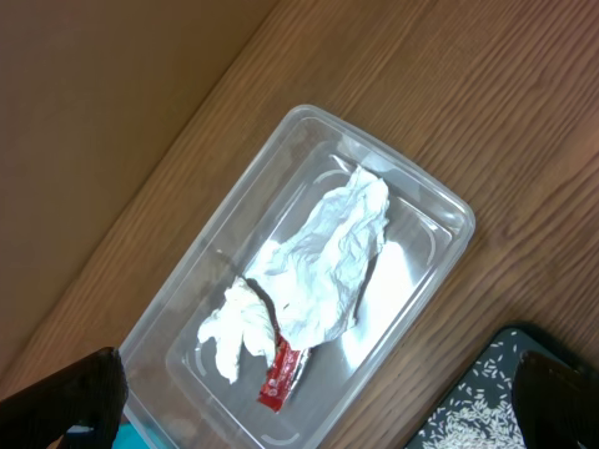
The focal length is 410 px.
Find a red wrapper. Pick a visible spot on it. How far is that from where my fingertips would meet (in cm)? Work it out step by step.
Where the fingertips would meet: at (316, 371), depth ≈ 9.5 cm
Red wrapper: at (283, 376), depth ≈ 38.6 cm
Ahead = object depth - fingertip depth = 38.6 - 9.5 = 29.1 cm
Right of the fingertips ≈ -3.2 cm
Down from the fingertips ≈ 11.2 cm
Total distance = √(ahead² + right² + down²) = √(29.1² + (-3.2)² + 11.2²) = 31.3 cm
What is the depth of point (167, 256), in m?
0.494
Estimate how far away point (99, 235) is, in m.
0.522
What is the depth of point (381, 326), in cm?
40.2
